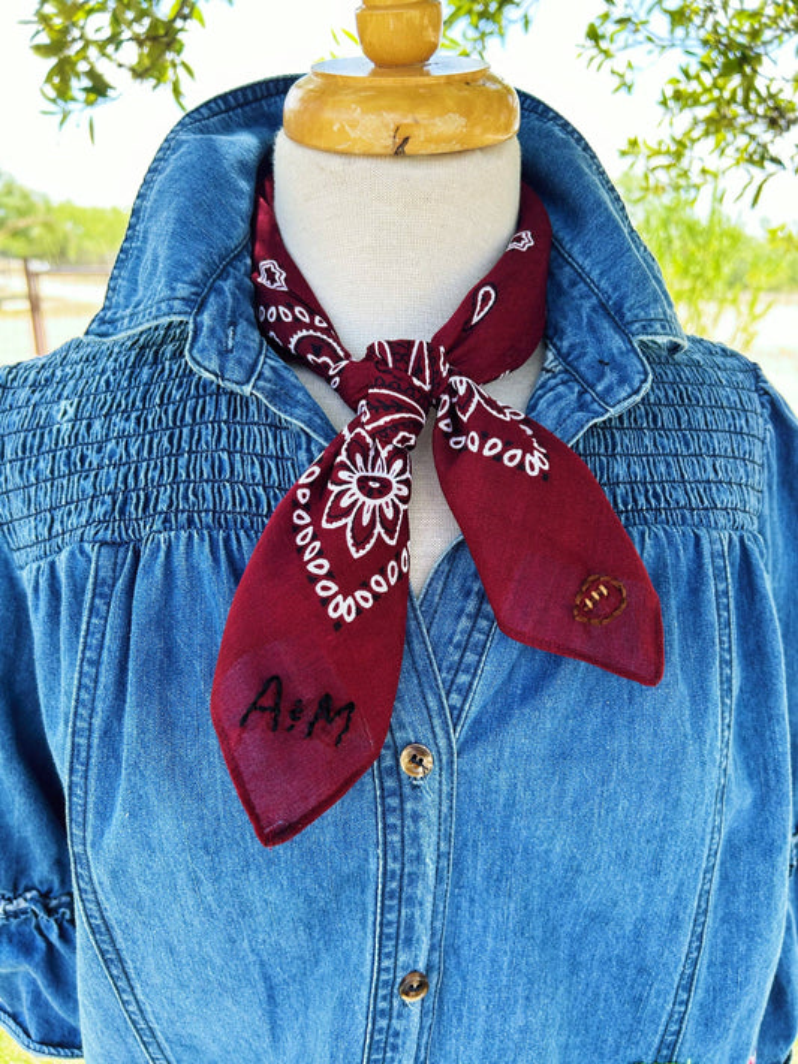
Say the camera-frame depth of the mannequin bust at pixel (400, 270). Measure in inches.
~26.0 inches
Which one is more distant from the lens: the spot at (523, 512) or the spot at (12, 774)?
the spot at (12, 774)
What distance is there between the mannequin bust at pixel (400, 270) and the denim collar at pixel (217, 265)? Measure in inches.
~3.2 inches
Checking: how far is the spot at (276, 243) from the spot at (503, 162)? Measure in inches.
~4.3 inches
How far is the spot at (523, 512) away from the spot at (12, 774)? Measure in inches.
~11.1 inches
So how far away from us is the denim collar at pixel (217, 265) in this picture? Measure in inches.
~25.8 inches
